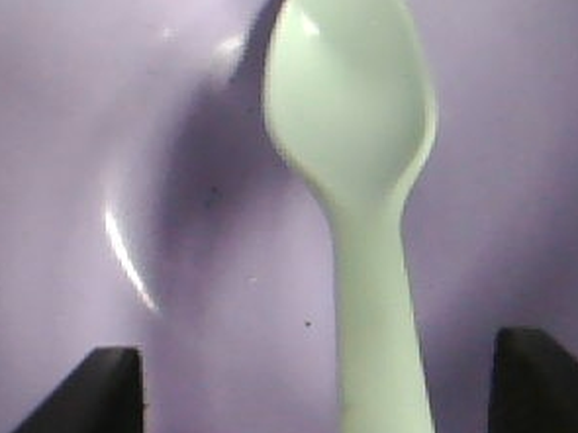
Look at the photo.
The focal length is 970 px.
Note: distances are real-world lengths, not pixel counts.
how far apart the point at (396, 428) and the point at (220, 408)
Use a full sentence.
The estimated distance from the point at (220, 408) to the point at (396, 428) is 0.061 m.

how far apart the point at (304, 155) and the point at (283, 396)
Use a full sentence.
The estimated distance from the point at (283, 396) to the point at (304, 155) is 0.047 m.

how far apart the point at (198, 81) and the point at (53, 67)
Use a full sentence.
The estimated distance from the point at (53, 67) to the point at (198, 81) is 0.035 m.

